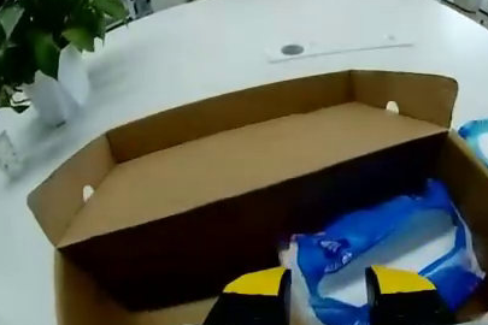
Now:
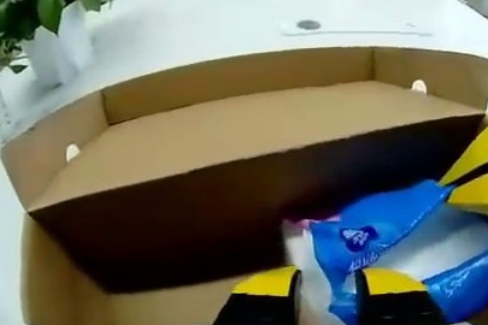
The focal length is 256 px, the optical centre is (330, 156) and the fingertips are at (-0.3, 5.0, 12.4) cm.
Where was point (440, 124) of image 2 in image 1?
[410, 145]
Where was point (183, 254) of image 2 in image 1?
[193, 273]
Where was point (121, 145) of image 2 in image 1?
[130, 183]
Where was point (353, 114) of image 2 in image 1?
[335, 141]
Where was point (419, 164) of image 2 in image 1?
[393, 181]
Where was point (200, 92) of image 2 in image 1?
[198, 127]
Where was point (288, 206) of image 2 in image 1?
[277, 227]
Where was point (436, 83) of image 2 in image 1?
[407, 104]
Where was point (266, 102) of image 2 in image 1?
[255, 136]
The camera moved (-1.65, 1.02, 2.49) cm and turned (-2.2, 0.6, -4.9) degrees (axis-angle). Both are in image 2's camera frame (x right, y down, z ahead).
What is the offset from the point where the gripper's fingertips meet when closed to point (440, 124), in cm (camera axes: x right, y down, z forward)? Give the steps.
Match in image 1: (410, 145)
Lens distortion: too large to triangulate
Estimated depth ≈ 13.3 cm
Right of the camera ≈ 6.2 cm
Down from the camera ≈ -1.8 cm
Offset = (right, down, depth) - fingertips = (6.2, -1.8, 13.3) - (-0.3, 5.0, 12.4) = (6.5, -6.8, 0.9) cm
Between the fingers? no
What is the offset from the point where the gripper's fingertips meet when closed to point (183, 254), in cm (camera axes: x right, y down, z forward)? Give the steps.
Match in image 1: (193, 273)
Lens distortion: too large to triangulate
Estimated depth ≈ 13.1 cm
Right of the camera ≈ -9.1 cm
Down from the camera ≈ 6.1 cm
Offset = (right, down, depth) - fingertips = (-9.1, 6.1, 13.1) - (-0.3, 5.0, 12.4) = (-8.8, 1.1, 0.7) cm
Between the fingers? no
